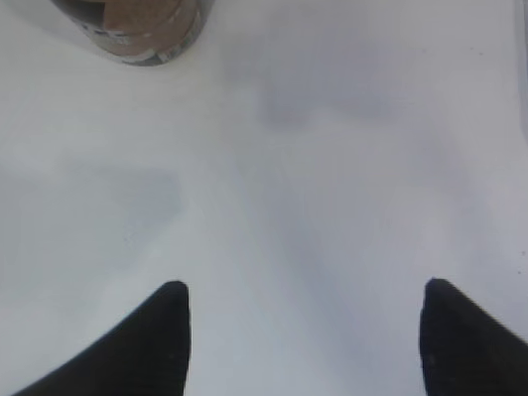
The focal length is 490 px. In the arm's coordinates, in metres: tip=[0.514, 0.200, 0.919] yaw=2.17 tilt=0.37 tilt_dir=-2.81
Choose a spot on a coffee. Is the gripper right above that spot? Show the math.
Coffee: pixel (128, 10)
Spot straight below the gripper: (274, 242)
Gap right in the picture ≈ -0.058 m
Gap up in the picture ≈ 0.096 m
Picture right, in the arm's axes = (cos(yaw), sin(yaw)) = (cos(2.17), sin(2.17)) = (-0.564, 0.826)
Picture up, in the arm's axes = (-sin(yaw), cos(yaw)) = (-0.826, -0.564)
Move = gap right × picture right + gap up × picture up = -0.058 × (-0.564, 0.826) + 0.096 × (-0.826, -0.564) = (-0.047, -0.102) m
New position = tip + move = (0.514, 0.200) + (-0.047, -0.102) = (0.467, 0.098) m
Length of the move = √((-0.047)² + (-0.102)²) = 0.112 m
Lined up (within 0.02 m)? 0.112 ≥ 0.02, so no
